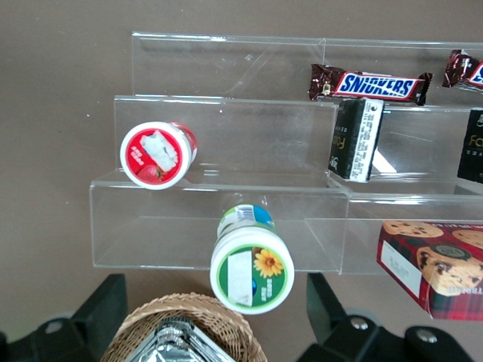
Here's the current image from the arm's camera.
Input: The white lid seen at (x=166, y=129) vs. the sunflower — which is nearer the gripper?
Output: The sunflower.
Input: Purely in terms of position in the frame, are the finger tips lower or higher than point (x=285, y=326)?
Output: Higher.
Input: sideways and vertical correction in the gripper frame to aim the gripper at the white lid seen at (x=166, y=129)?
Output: Left by 1.8 inches and up by 2.9 inches.
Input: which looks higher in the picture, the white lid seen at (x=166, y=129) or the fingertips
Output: The white lid seen at (x=166, y=129).
